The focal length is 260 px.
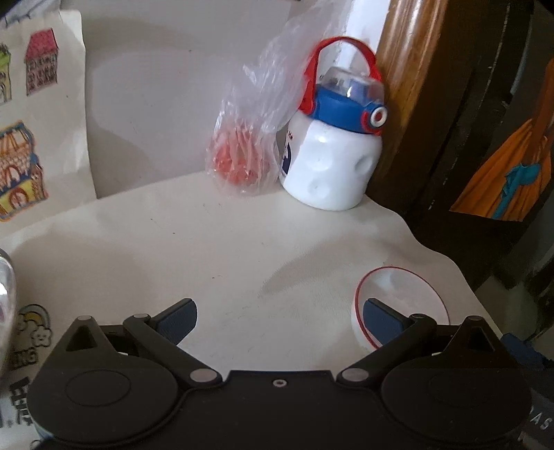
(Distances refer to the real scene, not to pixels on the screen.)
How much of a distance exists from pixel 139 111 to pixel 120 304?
0.196 metres

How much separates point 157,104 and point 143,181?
0.096 metres

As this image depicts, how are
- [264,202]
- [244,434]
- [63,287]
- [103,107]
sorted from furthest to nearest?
[264,202] > [103,107] > [63,287] > [244,434]

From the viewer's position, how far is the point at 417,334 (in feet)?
0.246

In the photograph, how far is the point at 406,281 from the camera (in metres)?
0.201

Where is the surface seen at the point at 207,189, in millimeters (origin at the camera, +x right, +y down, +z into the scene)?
(-84, -58, 293)

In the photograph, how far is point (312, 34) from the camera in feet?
0.655

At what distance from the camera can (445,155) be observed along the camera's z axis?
44.1 centimetres

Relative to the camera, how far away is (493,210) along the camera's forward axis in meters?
0.605

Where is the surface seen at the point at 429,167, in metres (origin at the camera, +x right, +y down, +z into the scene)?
(0.309, -0.148, 0.456)

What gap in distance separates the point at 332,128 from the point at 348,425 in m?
0.250

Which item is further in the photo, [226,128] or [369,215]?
[369,215]

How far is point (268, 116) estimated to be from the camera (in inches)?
8.39

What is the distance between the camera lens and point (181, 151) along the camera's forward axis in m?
0.288

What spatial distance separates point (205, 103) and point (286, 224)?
0.564 ft

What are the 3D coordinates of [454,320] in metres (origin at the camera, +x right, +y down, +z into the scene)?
(0.181, 0.085, 0.214)

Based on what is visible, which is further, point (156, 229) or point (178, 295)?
point (156, 229)

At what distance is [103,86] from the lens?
179 millimetres

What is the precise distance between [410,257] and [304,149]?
0.168m

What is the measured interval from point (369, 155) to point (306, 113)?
0.079 m

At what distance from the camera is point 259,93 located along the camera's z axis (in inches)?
8.24

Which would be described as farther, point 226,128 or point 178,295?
point 226,128

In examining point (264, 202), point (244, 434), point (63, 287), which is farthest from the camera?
point (264, 202)
